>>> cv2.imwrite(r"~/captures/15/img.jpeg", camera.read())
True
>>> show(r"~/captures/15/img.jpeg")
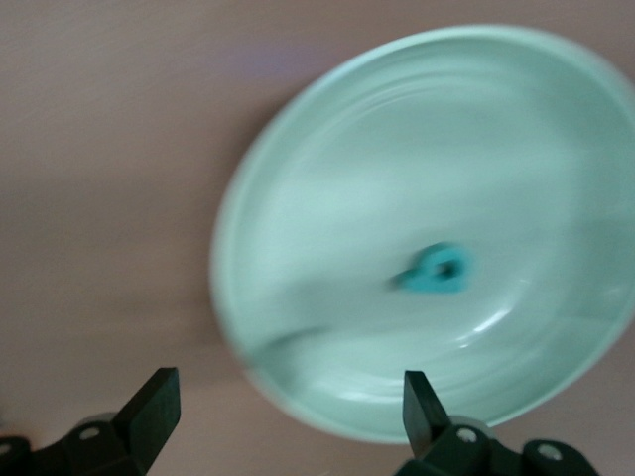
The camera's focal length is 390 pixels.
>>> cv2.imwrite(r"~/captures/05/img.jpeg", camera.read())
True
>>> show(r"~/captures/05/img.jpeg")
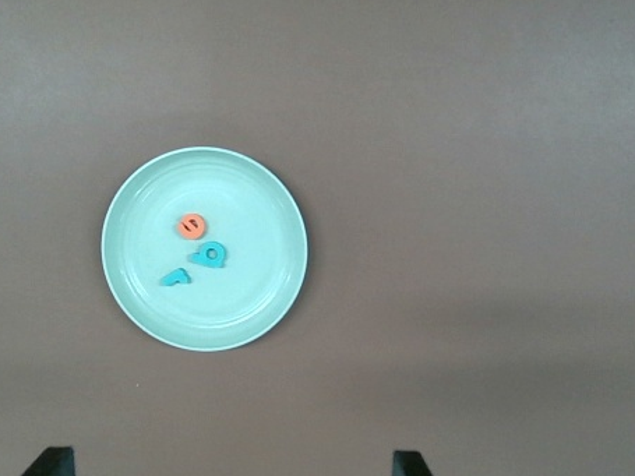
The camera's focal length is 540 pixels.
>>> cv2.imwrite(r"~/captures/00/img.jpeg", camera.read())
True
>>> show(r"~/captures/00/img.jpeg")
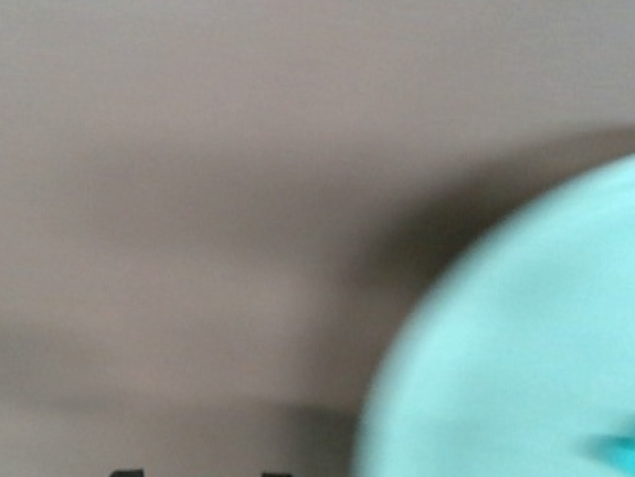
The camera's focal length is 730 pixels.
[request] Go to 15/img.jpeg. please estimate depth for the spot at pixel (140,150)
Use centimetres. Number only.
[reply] 16.7
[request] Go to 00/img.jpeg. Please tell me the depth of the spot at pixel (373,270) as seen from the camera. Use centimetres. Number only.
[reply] 22.5
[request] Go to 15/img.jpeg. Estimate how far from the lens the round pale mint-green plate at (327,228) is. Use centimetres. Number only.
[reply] 17.8
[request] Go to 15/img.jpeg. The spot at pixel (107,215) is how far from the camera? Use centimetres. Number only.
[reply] 17.7
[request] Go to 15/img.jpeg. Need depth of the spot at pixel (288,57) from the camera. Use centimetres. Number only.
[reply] 15.7
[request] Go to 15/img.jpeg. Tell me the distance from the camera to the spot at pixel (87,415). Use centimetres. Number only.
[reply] 22.0
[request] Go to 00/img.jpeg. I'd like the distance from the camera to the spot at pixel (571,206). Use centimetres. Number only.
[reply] 21.0
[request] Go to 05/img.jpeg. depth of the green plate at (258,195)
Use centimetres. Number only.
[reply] 52.7
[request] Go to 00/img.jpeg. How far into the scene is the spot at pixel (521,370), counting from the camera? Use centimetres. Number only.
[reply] 23.1
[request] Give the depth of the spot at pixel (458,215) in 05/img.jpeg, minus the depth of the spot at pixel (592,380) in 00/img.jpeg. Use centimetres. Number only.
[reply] 31.4
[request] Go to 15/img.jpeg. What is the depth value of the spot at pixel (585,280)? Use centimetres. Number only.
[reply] 19.3
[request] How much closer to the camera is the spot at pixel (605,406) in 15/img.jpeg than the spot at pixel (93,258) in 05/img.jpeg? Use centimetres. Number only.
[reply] 28.8
